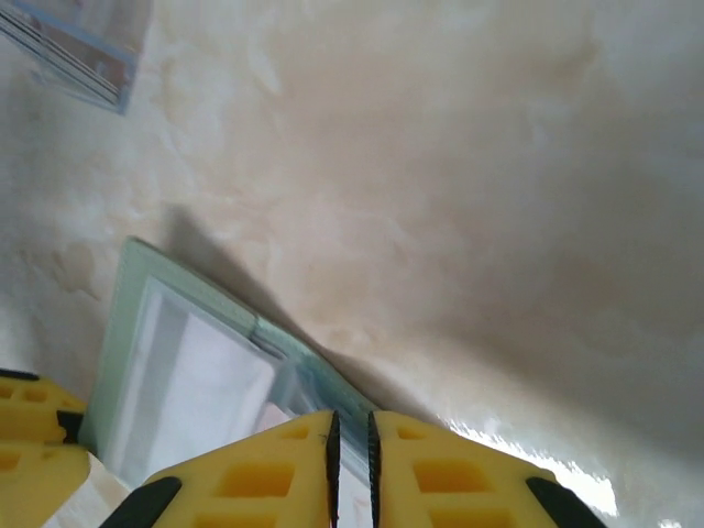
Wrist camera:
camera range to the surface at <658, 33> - 8.4 cm
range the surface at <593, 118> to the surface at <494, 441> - 8.1 cm
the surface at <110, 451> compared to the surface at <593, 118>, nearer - The surface at <593, 118>
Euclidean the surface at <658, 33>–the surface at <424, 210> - 5.9 cm
